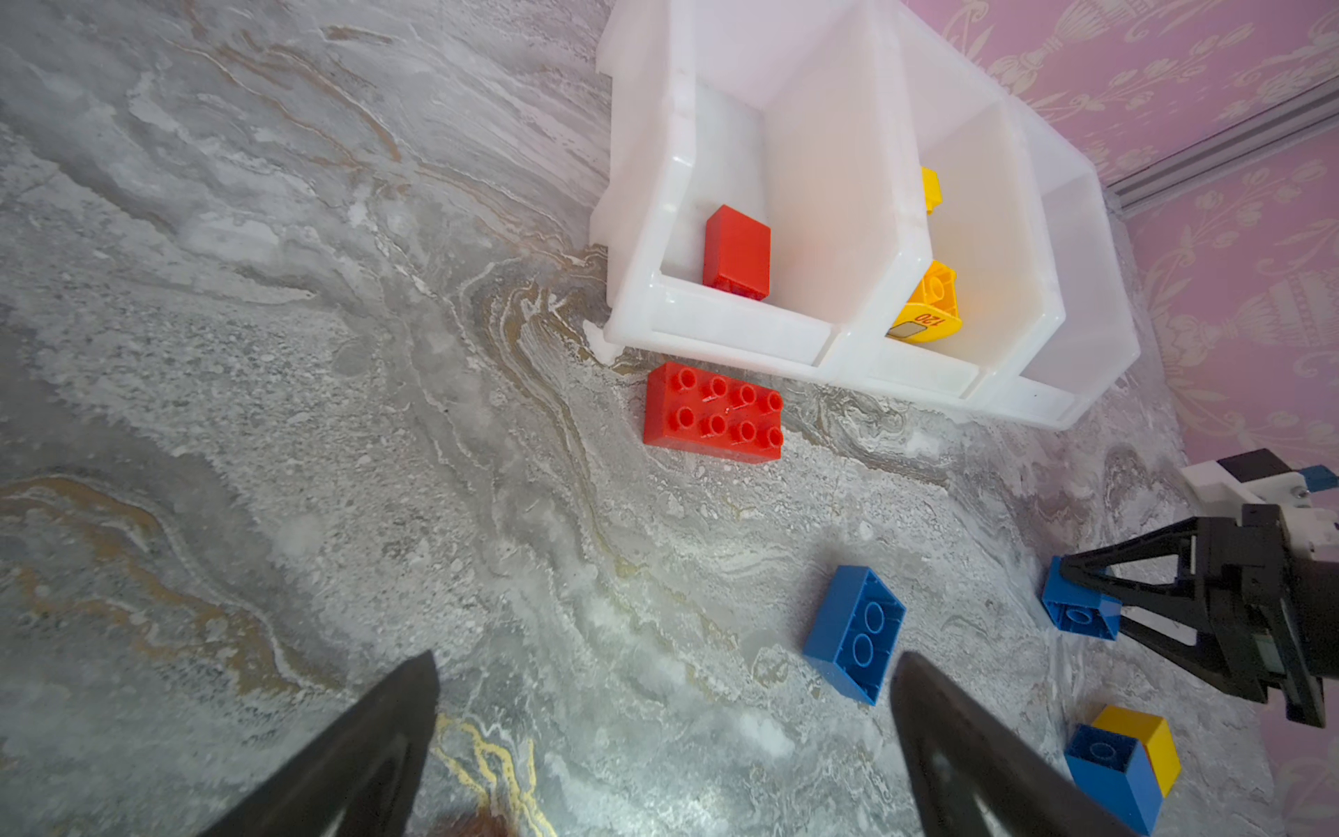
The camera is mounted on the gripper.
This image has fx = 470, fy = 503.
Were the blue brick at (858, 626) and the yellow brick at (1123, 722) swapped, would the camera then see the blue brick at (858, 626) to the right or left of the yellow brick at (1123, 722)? Right
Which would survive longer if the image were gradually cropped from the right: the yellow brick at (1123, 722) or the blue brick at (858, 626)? The blue brick
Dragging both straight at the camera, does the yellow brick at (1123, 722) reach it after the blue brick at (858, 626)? Yes
